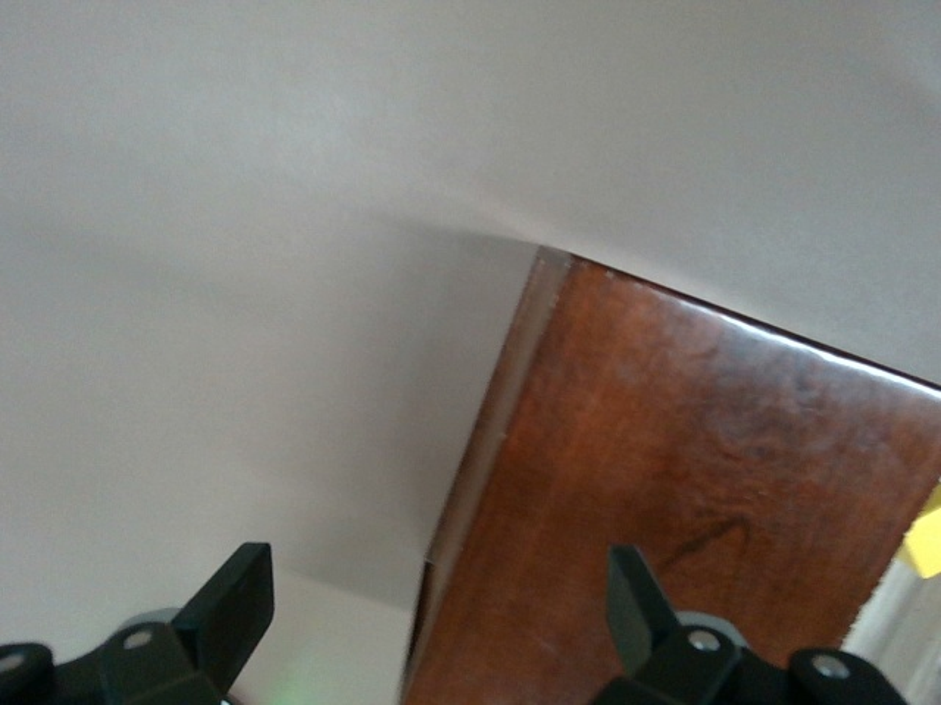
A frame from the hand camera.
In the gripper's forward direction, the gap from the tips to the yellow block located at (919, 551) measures 0.23 metres.
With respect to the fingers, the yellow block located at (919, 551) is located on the right.
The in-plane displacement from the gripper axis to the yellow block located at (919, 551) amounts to 0.32 metres to the right and 0.09 metres down.
